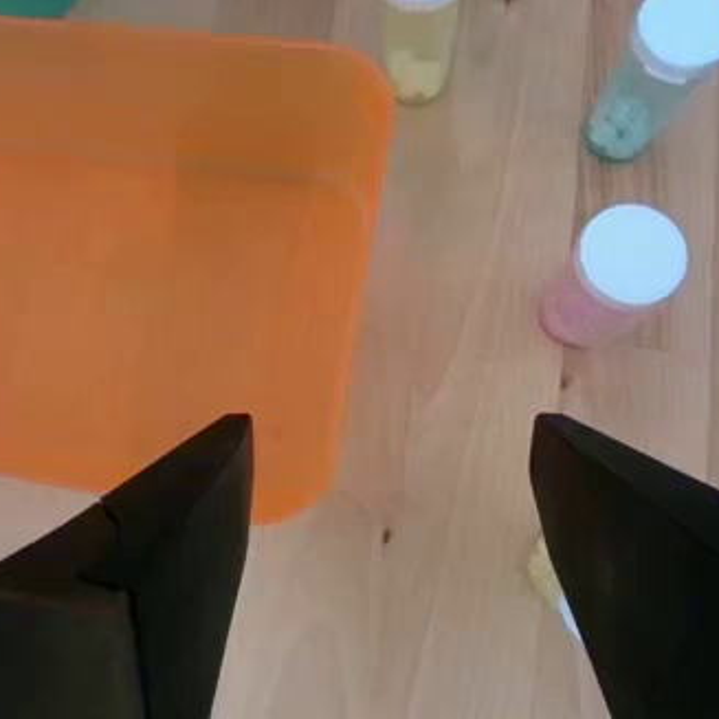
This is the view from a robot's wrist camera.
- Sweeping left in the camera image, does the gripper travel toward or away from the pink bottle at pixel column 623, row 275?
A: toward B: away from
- B: away from
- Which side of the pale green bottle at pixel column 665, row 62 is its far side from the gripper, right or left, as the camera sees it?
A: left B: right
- B: right
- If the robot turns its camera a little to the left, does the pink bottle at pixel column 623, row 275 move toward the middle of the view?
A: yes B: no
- B: no
